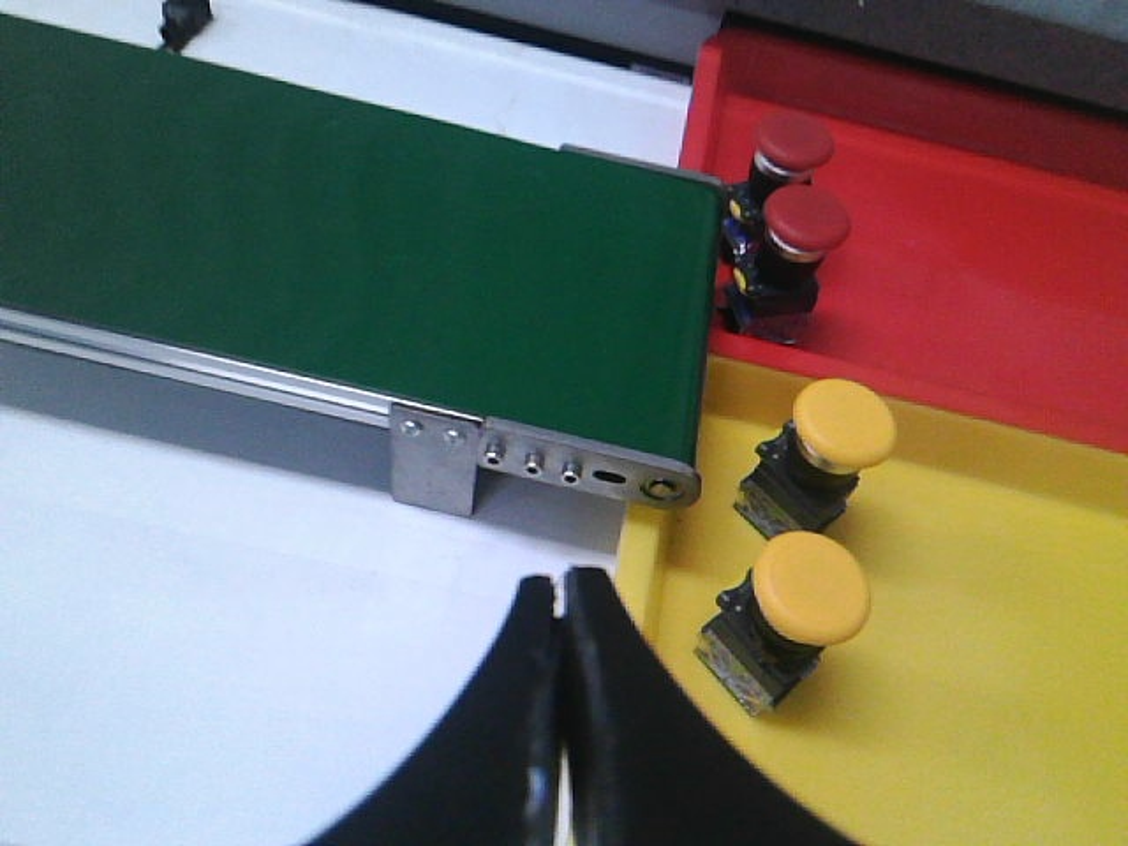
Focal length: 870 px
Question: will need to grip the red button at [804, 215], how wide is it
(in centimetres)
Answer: approx. 3.6 centimetres

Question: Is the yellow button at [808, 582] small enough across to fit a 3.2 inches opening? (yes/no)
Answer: yes

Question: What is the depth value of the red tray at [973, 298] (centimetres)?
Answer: approx. 47.1 centimetres

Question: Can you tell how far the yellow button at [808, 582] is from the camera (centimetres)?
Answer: approx. 27.7 centimetres

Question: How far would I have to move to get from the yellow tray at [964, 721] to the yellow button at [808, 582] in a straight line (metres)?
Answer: approx. 0.117 metres

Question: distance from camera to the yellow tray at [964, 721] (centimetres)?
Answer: approx. 33.6 centimetres

